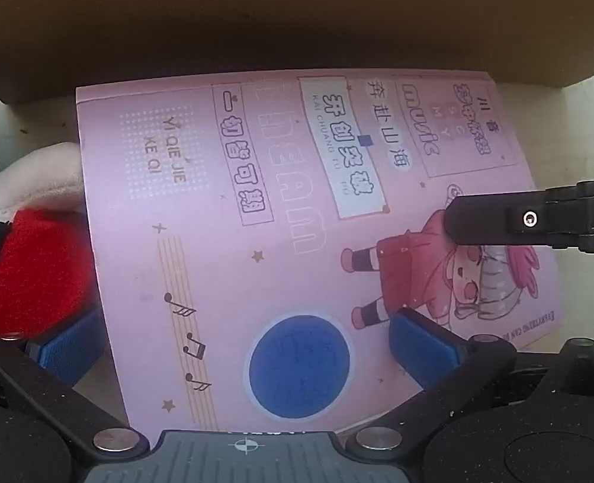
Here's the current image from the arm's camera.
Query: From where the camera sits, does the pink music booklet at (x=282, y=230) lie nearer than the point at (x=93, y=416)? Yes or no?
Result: no
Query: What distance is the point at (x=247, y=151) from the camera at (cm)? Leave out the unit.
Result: 13.5
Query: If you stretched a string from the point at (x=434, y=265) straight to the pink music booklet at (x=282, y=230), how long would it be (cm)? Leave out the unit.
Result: 5.8
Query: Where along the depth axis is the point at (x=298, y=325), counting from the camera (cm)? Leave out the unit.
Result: 13.5
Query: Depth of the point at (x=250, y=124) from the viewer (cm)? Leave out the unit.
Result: 13.7
